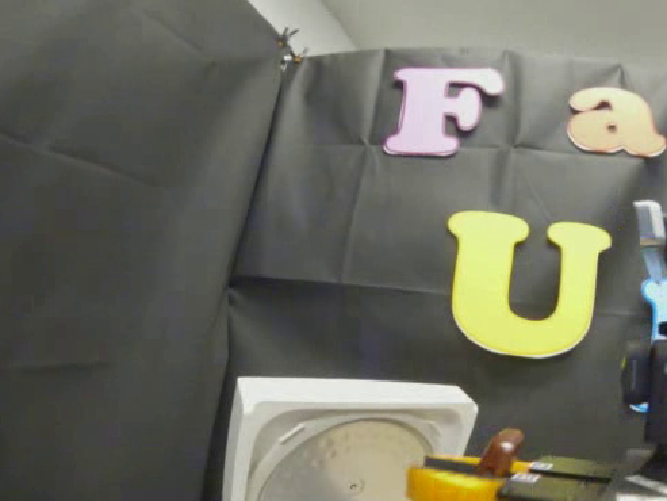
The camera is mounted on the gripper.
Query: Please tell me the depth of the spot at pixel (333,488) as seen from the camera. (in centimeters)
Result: Somewhere near 33.5 cm.
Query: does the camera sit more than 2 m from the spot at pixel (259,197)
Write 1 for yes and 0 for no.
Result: 0
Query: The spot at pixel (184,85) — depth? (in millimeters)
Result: 903 mm or so.
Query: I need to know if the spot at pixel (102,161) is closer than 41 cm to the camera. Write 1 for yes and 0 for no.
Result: 0
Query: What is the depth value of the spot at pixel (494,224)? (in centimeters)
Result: I'd estimate 90.4 cm.
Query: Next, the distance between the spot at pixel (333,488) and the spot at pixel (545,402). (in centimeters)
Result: Somewhere around 60.4 cm.
